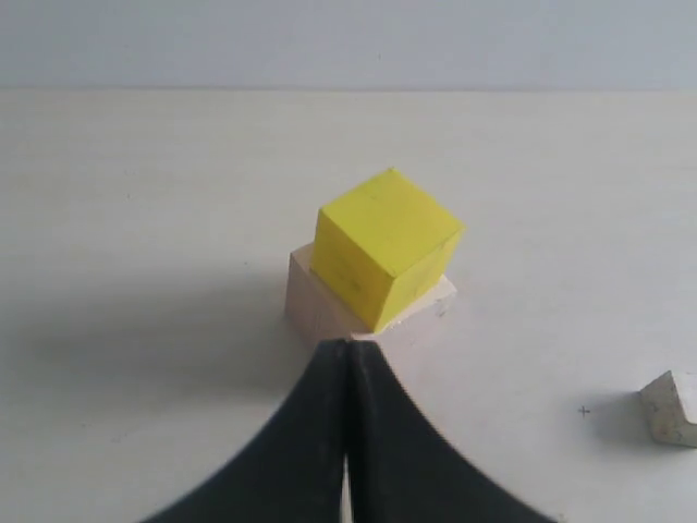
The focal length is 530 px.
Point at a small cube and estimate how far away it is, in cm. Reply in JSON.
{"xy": [674, 406], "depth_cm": 37.4}
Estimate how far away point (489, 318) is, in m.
0.434
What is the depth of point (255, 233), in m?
0.452
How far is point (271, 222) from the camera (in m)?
0.461
